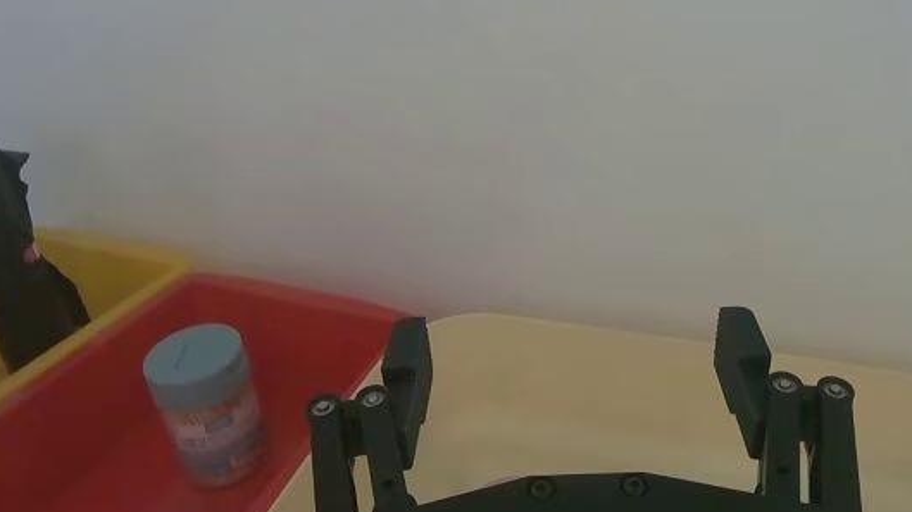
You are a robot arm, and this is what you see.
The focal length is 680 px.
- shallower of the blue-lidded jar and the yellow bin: blue-lidded jar
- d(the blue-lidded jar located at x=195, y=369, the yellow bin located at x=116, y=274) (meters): 0.19
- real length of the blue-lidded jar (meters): 0.09
